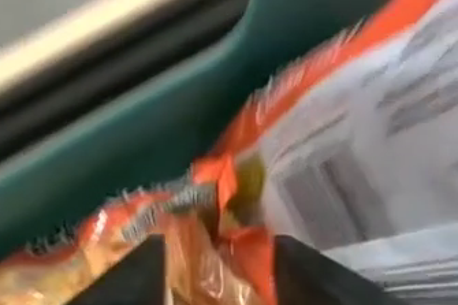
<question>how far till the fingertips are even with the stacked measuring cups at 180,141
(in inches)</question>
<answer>This photo doesn't show any stacked measuring cups.</answer>
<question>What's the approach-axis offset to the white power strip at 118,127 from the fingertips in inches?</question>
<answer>No white power strip in view, so I can't say.</answer>
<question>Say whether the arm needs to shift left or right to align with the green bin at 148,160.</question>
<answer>left</answer>
